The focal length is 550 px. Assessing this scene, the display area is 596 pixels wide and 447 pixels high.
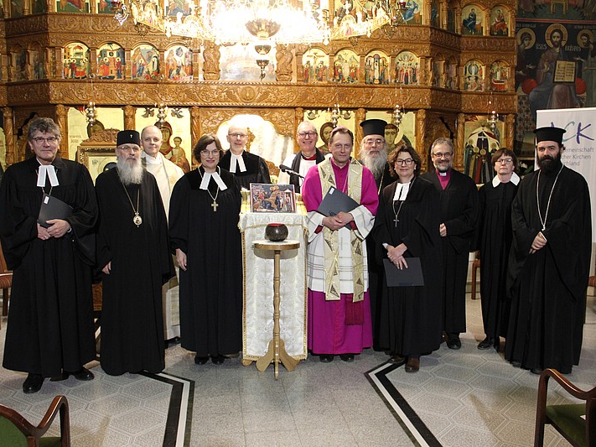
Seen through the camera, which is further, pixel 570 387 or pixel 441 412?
pixel 441 412

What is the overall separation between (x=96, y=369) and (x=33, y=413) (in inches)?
37.6

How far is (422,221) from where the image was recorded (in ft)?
17.2

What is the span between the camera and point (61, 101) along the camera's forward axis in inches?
398

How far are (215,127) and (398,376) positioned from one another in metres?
6.83

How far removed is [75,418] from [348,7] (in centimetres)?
569

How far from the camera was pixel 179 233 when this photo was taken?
17.3 ft

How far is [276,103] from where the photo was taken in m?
10.5

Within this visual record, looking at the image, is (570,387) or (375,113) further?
(375,113)

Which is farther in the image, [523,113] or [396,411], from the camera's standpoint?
[523,113]

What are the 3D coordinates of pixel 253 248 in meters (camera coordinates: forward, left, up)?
(5.17, 0.42, -0.24)

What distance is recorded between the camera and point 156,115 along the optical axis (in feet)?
34.3

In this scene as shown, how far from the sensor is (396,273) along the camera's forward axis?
5188 mm

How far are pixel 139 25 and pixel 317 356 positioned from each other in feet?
16.2

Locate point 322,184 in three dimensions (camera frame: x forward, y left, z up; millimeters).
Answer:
(5329, -235, 381)

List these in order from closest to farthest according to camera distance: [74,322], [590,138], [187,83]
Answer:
[74,322], [590,138], [187,83]

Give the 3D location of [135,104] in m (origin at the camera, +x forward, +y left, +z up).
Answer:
(10.33, 3.03, 2.22)

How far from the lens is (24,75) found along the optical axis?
1052cm

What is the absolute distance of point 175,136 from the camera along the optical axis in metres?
10.5

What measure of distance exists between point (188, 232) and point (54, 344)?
4.92ft

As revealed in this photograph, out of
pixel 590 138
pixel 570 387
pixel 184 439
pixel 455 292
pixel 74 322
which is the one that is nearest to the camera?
pixel 570 387

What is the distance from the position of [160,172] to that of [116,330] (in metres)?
1.85

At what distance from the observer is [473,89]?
11539mm
